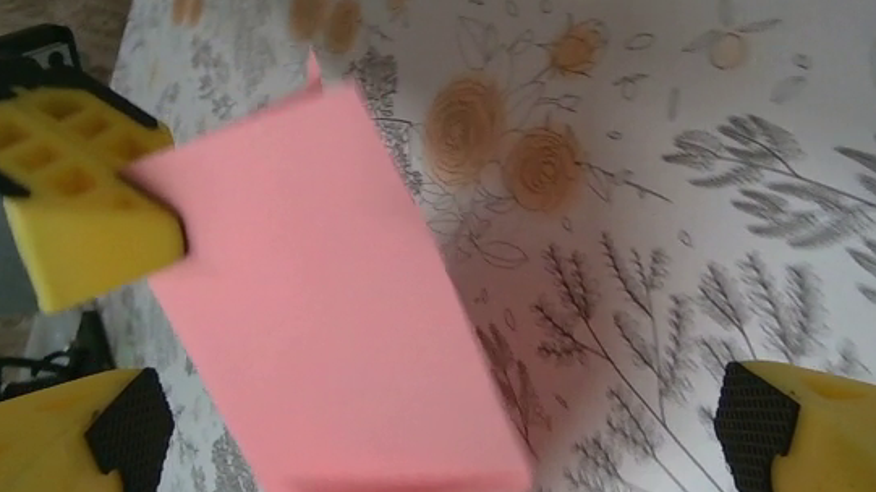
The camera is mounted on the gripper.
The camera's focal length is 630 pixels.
**Looking at the image, how far left or right of the fingertips is the pink paper at x=314, y=313? Use metres.**
0.031 metres to the left, more or less.

**How much farther forward along the tool axis is the pink paper at x=314, y=313 than the fingertips? Use metres.**
0.056 metres in the pointing direction.

